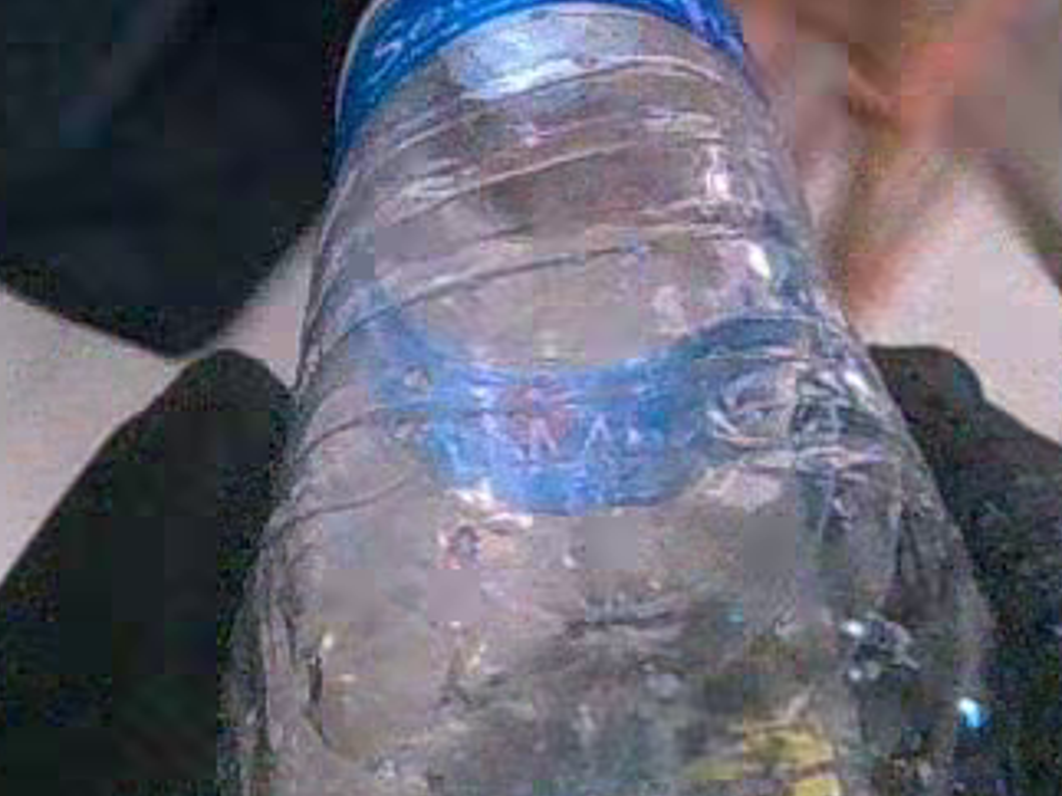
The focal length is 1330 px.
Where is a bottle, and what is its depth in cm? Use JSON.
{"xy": [606, 702], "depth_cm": 6.5}
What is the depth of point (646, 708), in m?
0.065
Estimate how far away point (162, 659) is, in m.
0.068
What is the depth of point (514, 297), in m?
0.085
